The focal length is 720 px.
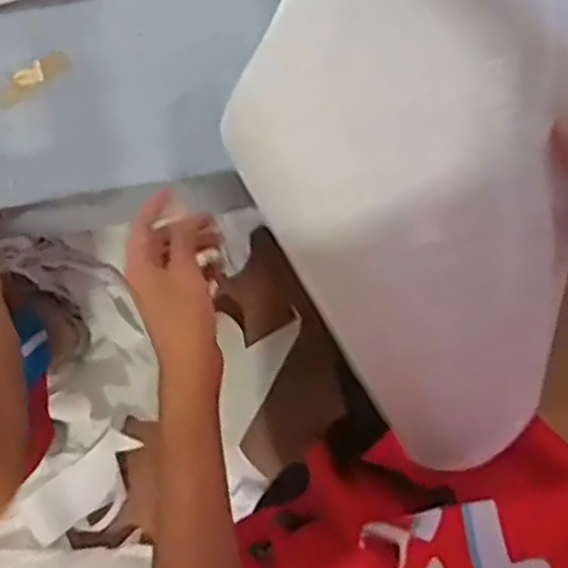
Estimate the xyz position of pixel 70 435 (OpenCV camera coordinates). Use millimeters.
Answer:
(-389, 267, 1359)

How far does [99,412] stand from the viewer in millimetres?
1373

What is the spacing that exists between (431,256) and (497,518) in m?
0.165

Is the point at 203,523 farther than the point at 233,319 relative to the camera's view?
No

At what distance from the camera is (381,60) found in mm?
409

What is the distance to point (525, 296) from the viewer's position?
1.684 ft

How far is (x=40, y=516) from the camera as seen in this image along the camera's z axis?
1335 mm

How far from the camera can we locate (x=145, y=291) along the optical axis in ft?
1.659

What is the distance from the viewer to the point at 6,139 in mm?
743

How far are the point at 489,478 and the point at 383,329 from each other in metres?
0.134

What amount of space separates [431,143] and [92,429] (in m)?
1.090

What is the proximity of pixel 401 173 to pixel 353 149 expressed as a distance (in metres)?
0.033

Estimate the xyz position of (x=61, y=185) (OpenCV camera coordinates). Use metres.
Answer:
(-0.238, -0.105, 0.750)

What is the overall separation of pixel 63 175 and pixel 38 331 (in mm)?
314

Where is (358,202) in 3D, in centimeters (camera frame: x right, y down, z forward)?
(4.5, -5.1, 44.3)

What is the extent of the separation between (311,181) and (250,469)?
1.023 meters

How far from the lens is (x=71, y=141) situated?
753 mm

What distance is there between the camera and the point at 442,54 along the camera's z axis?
0.409 meters

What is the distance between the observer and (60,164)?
752mm
